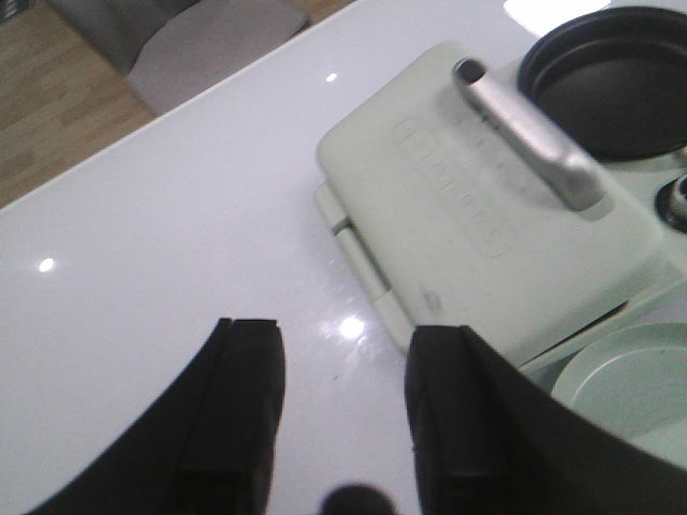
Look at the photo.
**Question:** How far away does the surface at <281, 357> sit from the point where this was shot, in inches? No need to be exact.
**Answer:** 4 in.

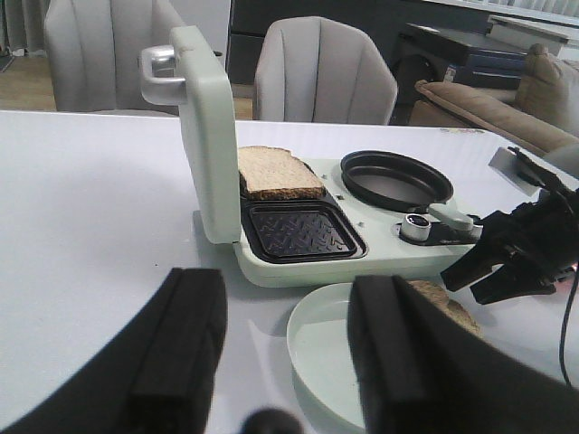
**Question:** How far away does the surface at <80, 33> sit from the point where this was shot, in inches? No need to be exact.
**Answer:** 59 in.

